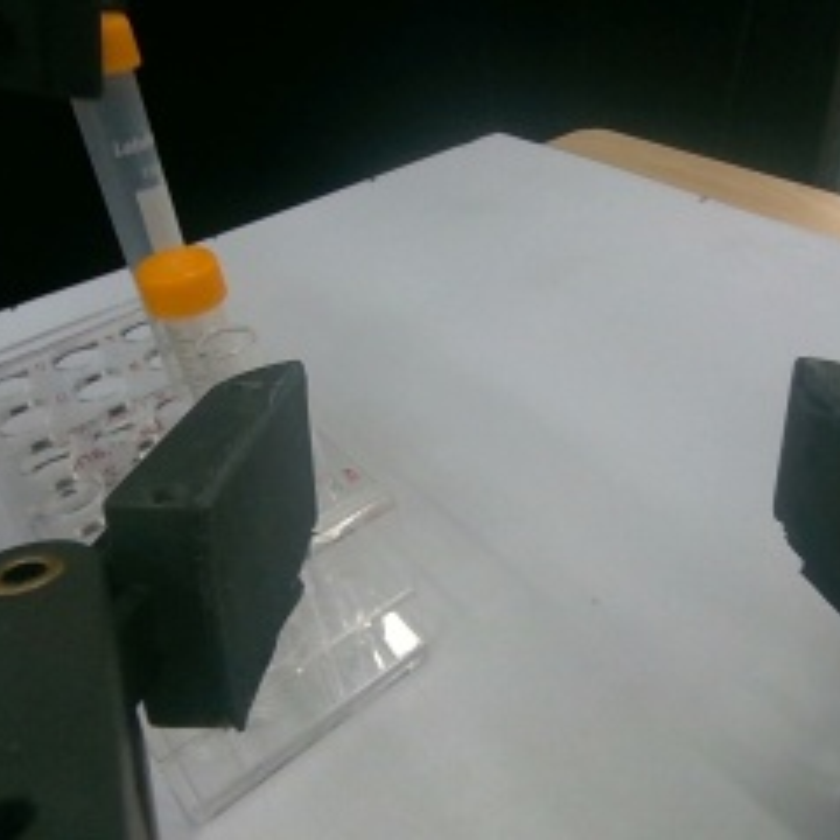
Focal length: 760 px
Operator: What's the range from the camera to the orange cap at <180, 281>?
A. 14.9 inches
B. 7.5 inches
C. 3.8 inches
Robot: B
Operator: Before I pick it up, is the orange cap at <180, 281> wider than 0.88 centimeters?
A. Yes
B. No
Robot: A
